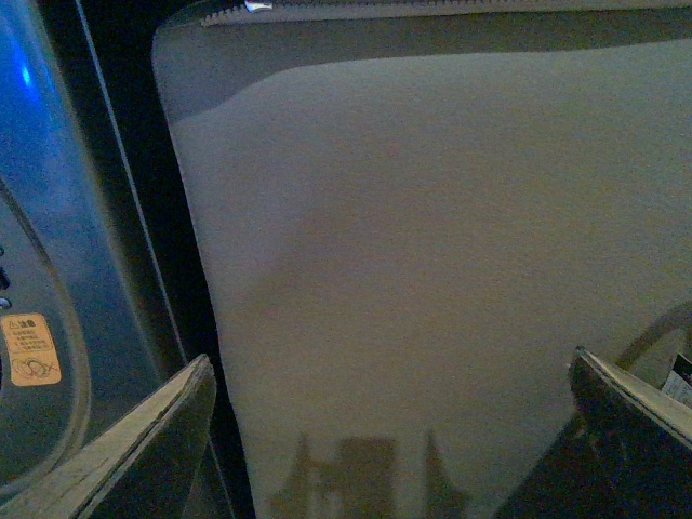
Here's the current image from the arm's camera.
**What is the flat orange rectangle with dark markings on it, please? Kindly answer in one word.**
Label

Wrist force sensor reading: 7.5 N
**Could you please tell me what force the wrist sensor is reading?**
7.5 N

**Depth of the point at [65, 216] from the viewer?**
22.4 cm

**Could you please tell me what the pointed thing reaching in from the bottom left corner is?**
It is one of the gripper's fingers.

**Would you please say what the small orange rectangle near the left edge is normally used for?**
Showing printed information

